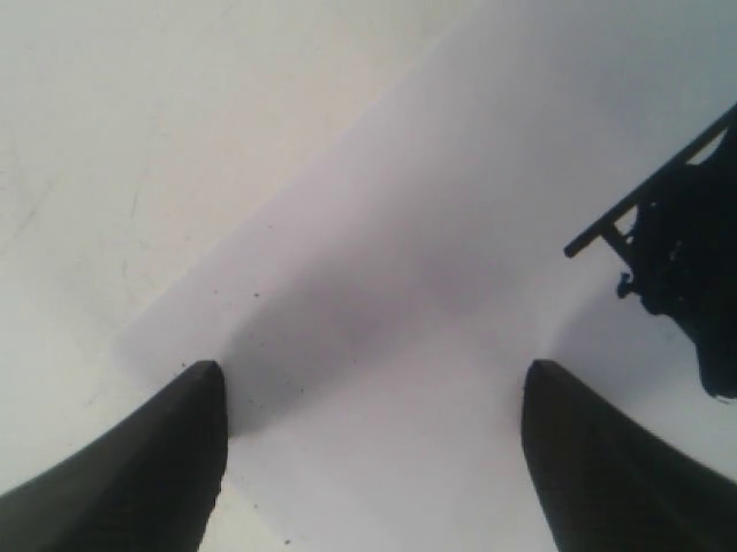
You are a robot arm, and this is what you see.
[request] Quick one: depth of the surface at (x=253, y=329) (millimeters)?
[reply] roughly 123 millimeters
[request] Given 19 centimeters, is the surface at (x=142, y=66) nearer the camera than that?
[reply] yes
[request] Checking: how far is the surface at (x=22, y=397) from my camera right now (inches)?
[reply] roughly 4.9 inches
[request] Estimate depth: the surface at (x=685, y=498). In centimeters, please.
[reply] roughly 7.0 centimeters
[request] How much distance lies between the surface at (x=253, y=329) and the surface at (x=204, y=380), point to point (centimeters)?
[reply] roughly 1.9 centimeters
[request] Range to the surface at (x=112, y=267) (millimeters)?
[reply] roughly 122 millimeters
